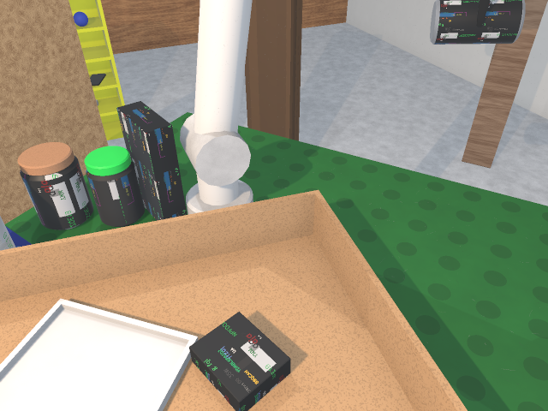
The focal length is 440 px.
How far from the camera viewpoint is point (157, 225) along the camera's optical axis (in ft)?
1.767

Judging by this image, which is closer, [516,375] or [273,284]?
[516,375]

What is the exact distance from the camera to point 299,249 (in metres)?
0.604

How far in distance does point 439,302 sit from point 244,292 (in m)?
0.238

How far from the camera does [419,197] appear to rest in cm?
70.3

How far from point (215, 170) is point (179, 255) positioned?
0.399 ft

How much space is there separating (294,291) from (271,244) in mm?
91

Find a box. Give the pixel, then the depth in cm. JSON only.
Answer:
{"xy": [240, 361], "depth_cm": 43.6}

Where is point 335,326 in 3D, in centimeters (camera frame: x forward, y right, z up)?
(50.2, 7.0, -13.9)

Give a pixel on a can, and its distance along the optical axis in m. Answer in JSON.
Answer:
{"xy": [463, 22], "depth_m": 0.645}

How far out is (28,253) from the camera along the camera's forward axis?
1.667 feet

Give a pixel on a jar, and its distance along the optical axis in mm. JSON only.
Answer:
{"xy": [56, 185], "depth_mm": 597}

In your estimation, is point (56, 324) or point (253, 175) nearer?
point (56, 324)

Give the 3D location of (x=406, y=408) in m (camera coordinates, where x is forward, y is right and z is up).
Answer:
(0.424, 0.128, -0.197)

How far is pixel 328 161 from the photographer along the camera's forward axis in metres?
0.792

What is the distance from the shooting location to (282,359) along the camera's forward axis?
438 mm

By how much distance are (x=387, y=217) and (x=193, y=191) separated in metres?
0.296

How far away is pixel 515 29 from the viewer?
636mm

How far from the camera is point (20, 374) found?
454mm

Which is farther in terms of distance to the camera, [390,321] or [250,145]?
[250,145]
